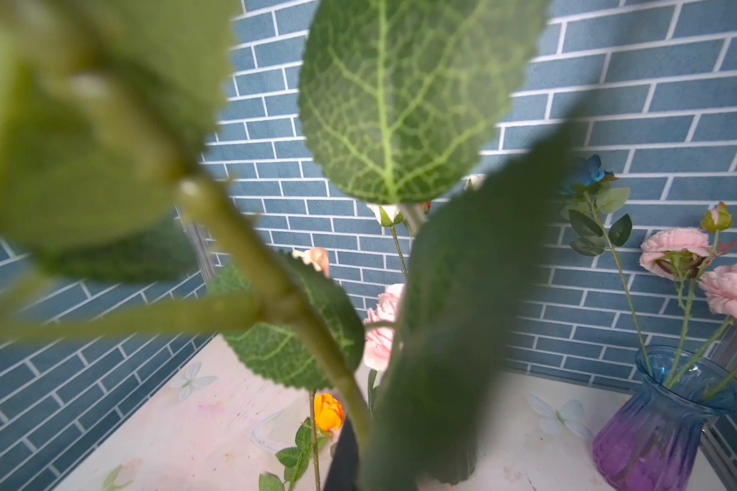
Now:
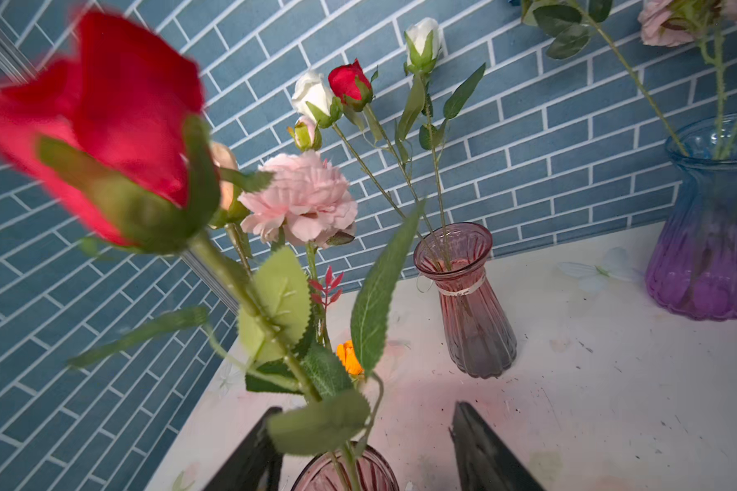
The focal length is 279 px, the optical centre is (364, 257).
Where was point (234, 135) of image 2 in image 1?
[291, 172]
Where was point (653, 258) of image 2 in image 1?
[604, 430]
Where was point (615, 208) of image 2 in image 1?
[583, 364]
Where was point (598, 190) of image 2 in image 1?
[575, 345]
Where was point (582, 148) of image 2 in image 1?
[572, 309]
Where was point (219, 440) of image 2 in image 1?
[169, 446]
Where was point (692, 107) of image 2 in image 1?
[662, 316]
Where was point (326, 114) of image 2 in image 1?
[390, 220]
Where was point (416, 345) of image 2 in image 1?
hidden
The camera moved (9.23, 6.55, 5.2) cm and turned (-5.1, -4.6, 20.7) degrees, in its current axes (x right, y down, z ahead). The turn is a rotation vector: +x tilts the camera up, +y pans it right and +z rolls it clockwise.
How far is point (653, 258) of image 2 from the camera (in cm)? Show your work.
Match in image 1: (604, 430)
Lens distortion: small, but non-square pixels can throw off triangulation
Estimated depth ≈ 39.6 cm
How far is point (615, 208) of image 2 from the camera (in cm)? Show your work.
Match in image 1: (583, 364)
Lens distortion: small, but non-square pixels can throw off triangulation
Estimated depth ≈ 54.0 cm
